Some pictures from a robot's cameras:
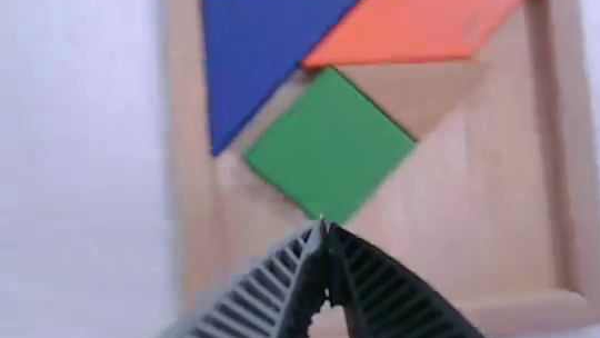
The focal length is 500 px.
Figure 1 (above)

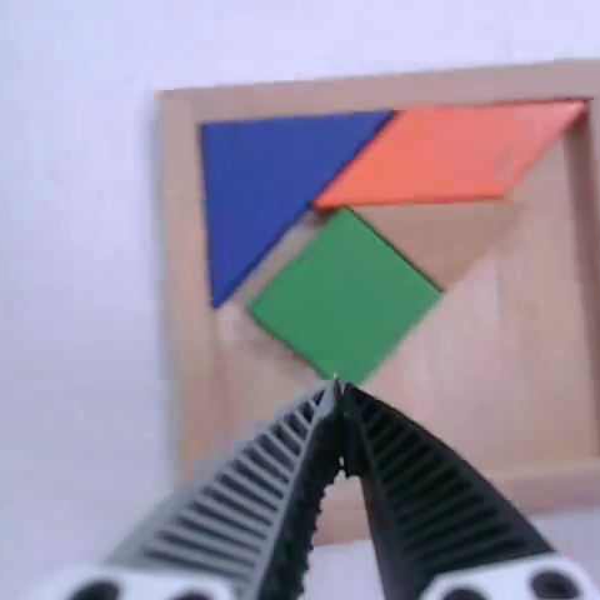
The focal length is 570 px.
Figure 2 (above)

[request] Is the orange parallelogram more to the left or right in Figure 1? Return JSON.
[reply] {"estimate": "right"}
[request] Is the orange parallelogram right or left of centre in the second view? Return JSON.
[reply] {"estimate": "right"}
